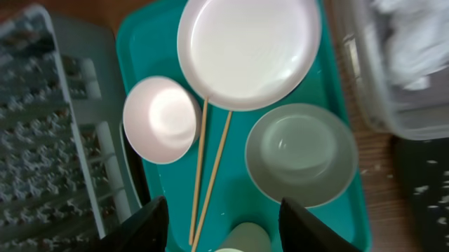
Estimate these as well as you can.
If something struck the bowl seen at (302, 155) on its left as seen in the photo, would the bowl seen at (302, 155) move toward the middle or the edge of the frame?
The edge.
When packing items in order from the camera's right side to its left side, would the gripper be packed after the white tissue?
Yes.
